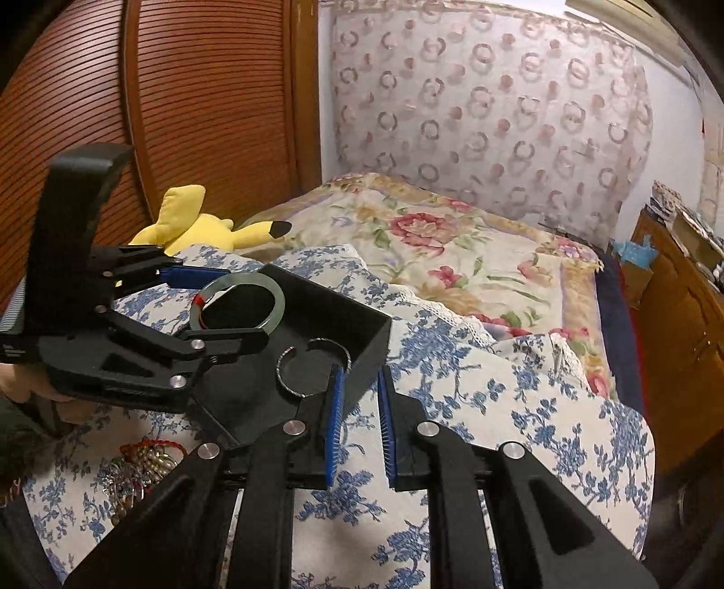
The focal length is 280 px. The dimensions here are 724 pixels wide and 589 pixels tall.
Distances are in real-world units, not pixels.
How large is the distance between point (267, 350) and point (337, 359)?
6.4cm

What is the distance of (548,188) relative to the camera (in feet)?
4.651

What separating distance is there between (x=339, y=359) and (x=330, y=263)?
0.481m

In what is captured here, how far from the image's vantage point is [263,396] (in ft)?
0.673

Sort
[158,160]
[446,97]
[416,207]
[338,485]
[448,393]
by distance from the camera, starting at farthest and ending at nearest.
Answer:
1. [446,97]
2. [416,207]
3. [158,160]
4. [448,393]
5. [338,485]

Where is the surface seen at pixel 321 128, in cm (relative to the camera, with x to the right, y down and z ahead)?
(-30.6, -139.0, 186.9)

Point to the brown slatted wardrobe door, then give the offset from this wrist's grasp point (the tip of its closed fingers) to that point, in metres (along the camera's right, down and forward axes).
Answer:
[180,113], offset (-0.576, -0.651, 0.463)

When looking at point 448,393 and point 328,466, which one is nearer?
point 328,466

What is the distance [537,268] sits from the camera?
0.835 m

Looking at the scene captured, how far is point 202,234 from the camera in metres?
0.589

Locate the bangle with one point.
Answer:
(239, 303)

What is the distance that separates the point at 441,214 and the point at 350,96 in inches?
53.75

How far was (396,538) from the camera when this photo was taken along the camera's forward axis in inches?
5.06

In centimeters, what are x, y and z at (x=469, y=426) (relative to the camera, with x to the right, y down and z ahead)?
(8.3, 9.1, 18.5)

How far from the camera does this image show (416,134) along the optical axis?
165.9 centimetres

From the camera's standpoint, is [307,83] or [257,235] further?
[307,83]

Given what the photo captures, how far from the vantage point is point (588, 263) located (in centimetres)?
84.5

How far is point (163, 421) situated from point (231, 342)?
13.2cm

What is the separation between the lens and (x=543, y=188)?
144.2 cm
